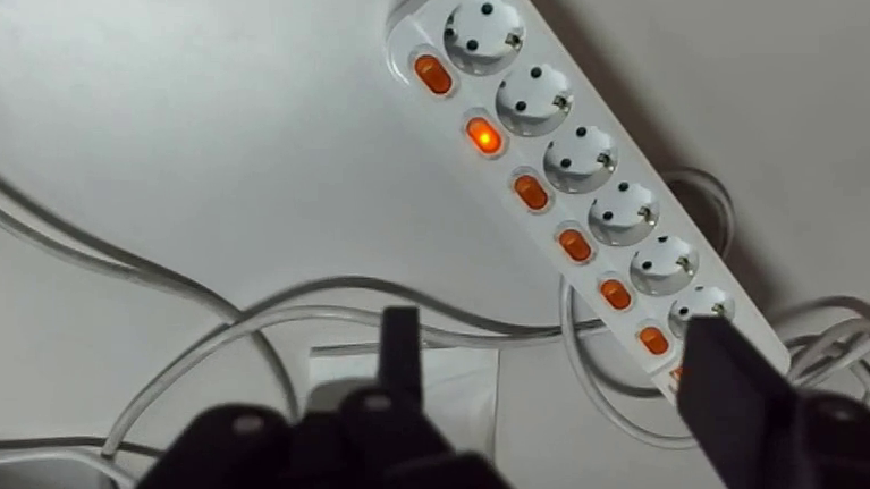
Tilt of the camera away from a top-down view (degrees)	30
